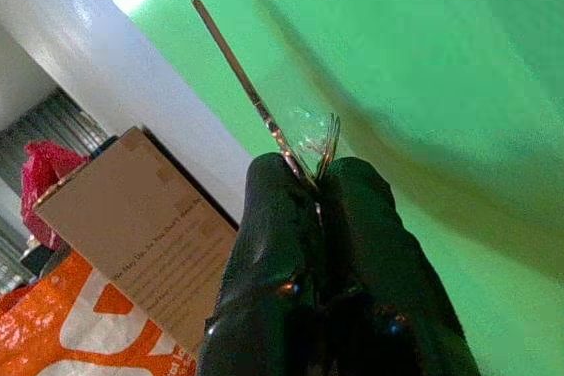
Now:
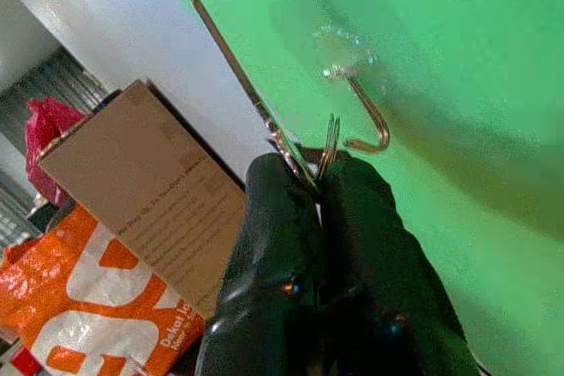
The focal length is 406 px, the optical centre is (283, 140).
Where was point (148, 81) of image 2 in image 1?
[144, 127]
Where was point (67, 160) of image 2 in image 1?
[64, 206]
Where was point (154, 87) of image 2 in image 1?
[150, 133]
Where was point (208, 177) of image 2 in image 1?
[203, 220]
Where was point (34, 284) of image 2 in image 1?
[26, 333]
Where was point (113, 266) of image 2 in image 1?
[108, 312]
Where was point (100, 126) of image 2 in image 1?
[97, 172]
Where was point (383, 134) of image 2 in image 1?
hidden
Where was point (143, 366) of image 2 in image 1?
out of view
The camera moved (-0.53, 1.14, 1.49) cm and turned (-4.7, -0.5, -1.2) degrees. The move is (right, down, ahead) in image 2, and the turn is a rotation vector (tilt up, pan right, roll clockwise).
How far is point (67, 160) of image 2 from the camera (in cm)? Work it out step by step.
Same point in image 1: (64, 206)
Lens distortion: small
Without the rotation = (64, 206) rotated by (4.7, 0.5, 1.2) degrees = (70, 167)
Shift in y = 167 - 160 = 7 px, too small to triangulate
Depth by eye ≈ 53.1 cm
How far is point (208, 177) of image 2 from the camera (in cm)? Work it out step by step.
Same point in image 1: (203, 220)
Lens distortion: small
Without the rotation = (203, 220) rotated by (4.7, 0.5, 1.2) degrees = (206, 184)
Shift in y = 184 - 177 = 7 px, too small to triangulate
Depth by eye ≈ 56.5 cm
